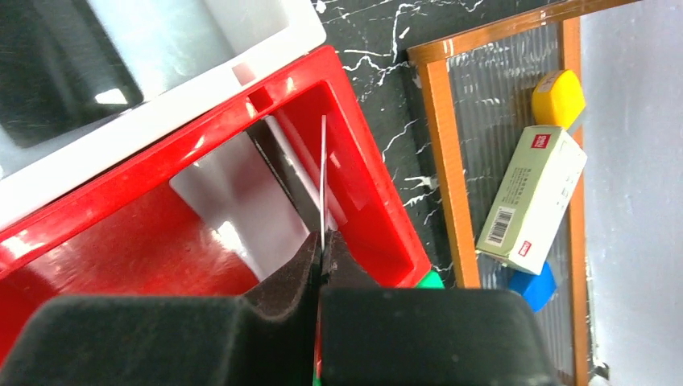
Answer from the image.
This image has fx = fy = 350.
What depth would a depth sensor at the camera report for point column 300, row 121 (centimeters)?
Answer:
17.3 cm
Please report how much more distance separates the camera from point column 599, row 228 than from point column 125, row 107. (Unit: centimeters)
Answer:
24.4 cm
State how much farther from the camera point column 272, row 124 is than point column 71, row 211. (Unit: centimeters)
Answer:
10.0 cm
